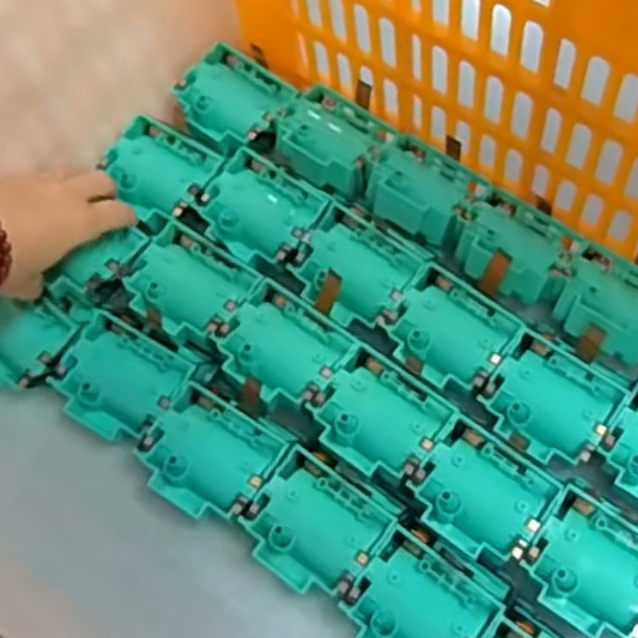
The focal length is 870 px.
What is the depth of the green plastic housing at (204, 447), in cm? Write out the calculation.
Edges: (154, 419), (260, 494)
Actual span ≈ 7.6 cm
Apparent span = √((260 - 154)² + (494 - 419)²) = 130 px
Depth = focal length × actual span / apparent span = 870 × 7.6 / 130 = 50.9 cm
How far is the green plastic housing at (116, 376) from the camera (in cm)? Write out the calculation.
Edges: (71, 344), (184, 403)
Actual span ≈ 7.8 cm
Apparent span = √((184 - 71)² + (403 - 344)²) = 127 px
Depth = focal length × actual span / apparent span = 870 × 7.8 / 127 = 53.4 cm
